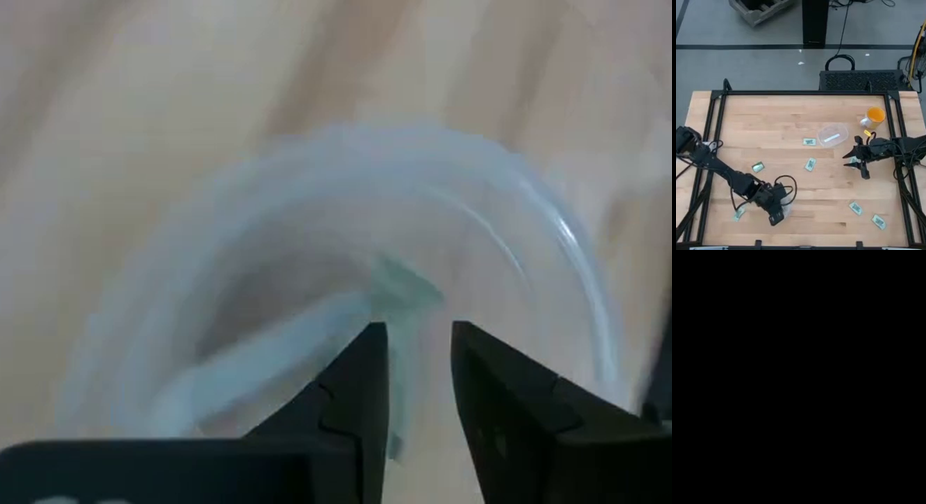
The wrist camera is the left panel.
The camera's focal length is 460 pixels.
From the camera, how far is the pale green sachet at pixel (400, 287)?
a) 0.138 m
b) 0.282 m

a

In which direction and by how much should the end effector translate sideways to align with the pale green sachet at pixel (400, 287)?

Left 0.003 m

